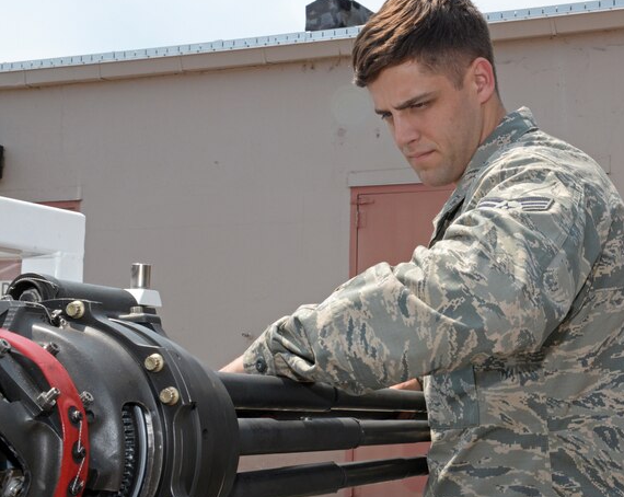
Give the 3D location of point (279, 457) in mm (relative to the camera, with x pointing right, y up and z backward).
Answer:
(-250, -1615, -8225)

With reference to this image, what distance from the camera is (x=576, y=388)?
185 centimetres

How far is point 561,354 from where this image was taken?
1.86 meters

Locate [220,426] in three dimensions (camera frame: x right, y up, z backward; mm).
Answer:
(-128, -249, -1486)

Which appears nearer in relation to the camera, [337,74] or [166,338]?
[166,338]

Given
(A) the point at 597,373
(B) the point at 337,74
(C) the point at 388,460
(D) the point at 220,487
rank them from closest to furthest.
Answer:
(D) the point at 220,487
(A) the point at 597,373
(C) the point at 388,460
(B) the point at 337,74

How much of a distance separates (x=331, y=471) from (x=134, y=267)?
0.53m

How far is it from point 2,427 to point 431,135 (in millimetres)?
1031

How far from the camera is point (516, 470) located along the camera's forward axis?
1.86 metres

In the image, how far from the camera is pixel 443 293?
1543 mm

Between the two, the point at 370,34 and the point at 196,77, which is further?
the point at 196,77

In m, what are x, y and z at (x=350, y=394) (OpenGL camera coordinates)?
(0.07, -0.26, -1.90)

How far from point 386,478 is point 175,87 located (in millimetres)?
7720

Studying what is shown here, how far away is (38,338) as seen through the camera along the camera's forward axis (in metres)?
1.47

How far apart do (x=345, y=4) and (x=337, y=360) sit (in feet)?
27.2

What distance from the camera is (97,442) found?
140 centimetres

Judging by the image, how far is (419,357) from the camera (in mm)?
1555

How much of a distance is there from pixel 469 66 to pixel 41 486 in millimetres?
1131

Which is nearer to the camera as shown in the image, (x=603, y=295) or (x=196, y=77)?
(x=603, y=295)

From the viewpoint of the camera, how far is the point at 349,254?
8.81 m

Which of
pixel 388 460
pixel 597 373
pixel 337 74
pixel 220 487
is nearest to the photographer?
pixel 220 487

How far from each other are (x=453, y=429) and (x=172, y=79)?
8.05m

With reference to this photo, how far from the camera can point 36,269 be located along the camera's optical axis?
9.92 feet
